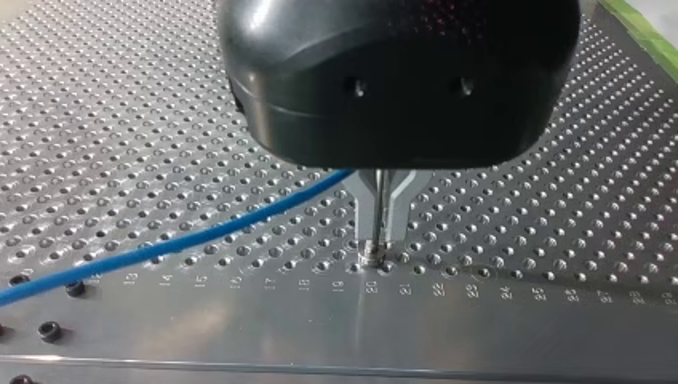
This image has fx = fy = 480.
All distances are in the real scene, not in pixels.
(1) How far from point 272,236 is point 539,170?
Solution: As the crow flies, point 539,170 to point 272,236 is 22.0 centimetres.
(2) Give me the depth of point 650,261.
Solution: Point 650,261 lies at roughly 31.6 centimetres from the camera.
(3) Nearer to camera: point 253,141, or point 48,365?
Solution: Point 253,141 and point 48,365 differ in depth, and the closer of them is point 48,365.
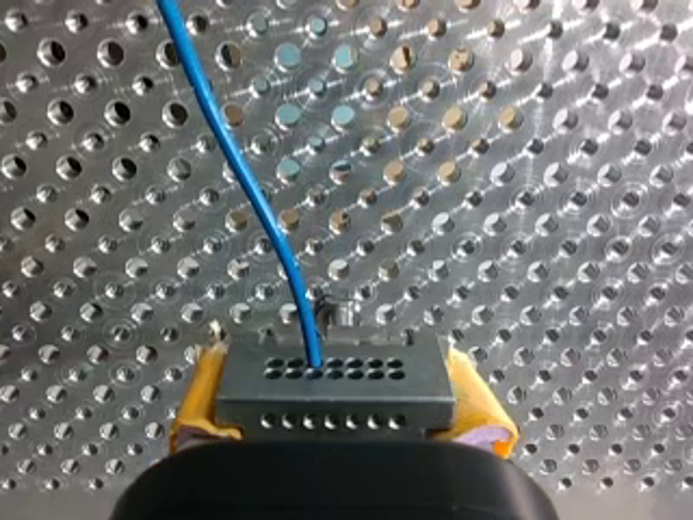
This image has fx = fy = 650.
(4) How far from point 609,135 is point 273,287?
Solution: As the crow flies, point 273,287 to point 609,135 is 14.0 centimetres.
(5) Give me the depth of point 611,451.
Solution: Point 611,451 lies at roughly 30.9 centimetres from the camera.
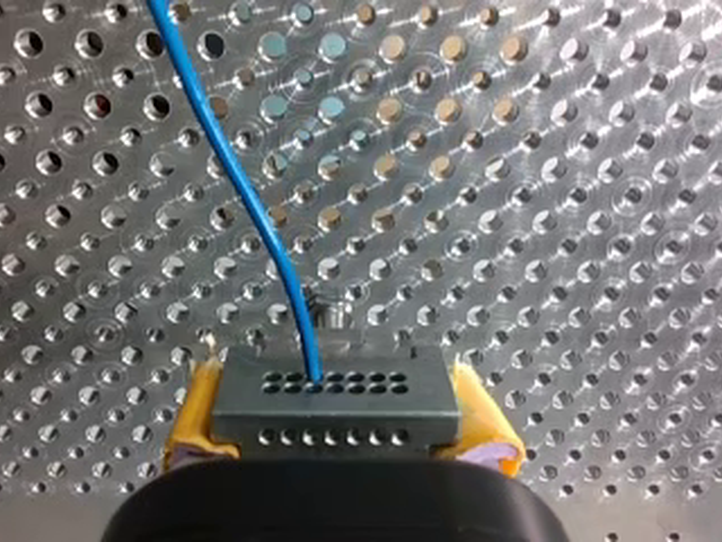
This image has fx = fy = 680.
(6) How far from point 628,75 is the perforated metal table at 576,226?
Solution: As the crow flies, the perforated metal table at 576,226 to point 628,75 is 5.6 centimetres.
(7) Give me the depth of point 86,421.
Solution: Point 86,421 lies at roughly 28.8 centimetres from the camera.
